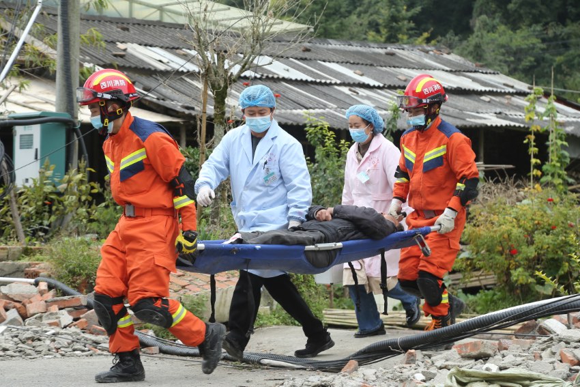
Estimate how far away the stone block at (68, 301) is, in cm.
1526.6
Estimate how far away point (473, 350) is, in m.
10.77
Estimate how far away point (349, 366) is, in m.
11.18
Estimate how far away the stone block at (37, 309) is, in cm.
1510.2
